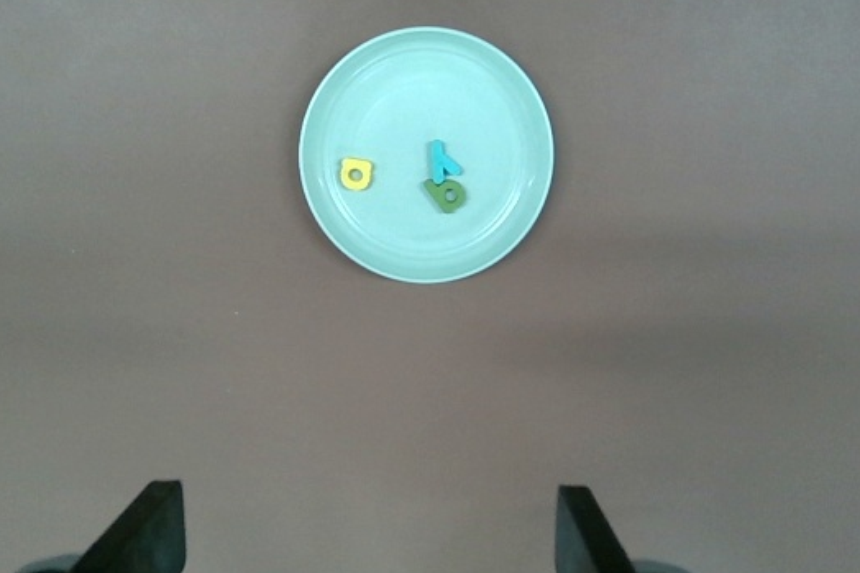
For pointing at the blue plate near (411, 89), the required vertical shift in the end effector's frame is up.
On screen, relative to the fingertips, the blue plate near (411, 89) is higher.
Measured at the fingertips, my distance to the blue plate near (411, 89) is 0.392 metres.
